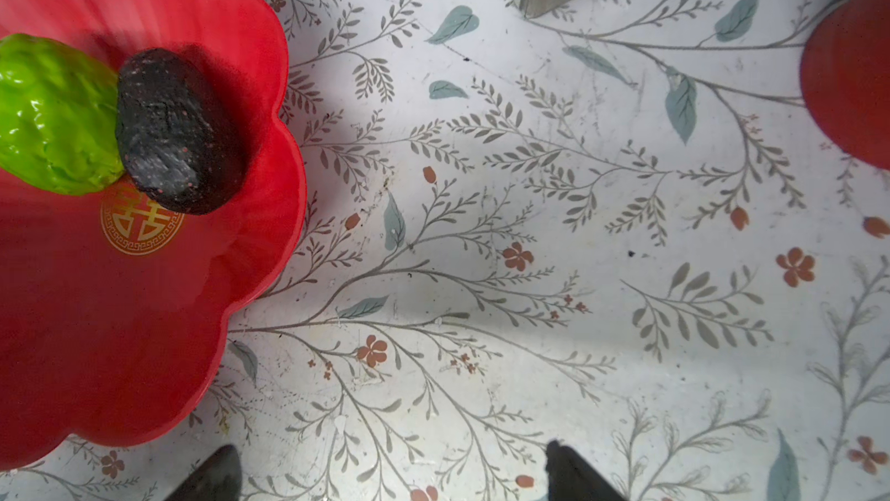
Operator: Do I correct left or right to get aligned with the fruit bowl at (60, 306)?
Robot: Relative to my fingers, the fruit bowl at (60, 306) is on my left.
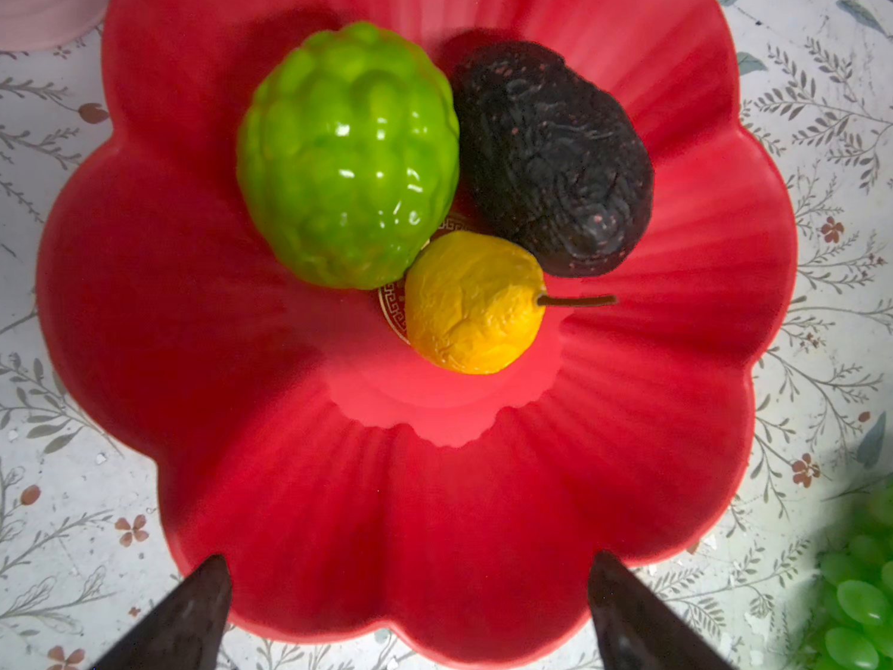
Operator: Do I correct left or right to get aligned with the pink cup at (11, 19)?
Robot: Relative to my fingers, the pink cup at (11, 19) is on my left.
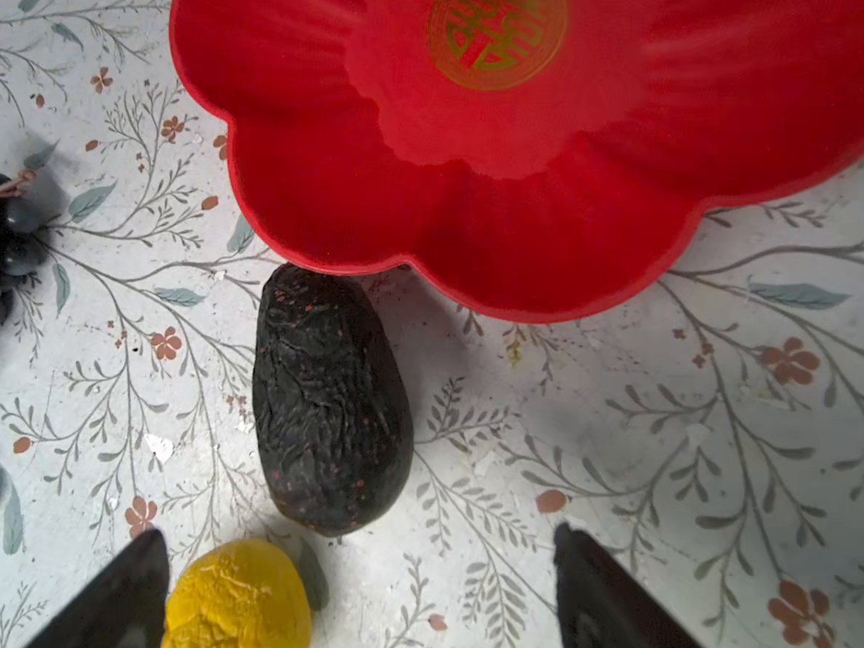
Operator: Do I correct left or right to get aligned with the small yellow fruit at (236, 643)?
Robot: Relative to my fingers, the small yellow fruit at (236, 643) is on my left.
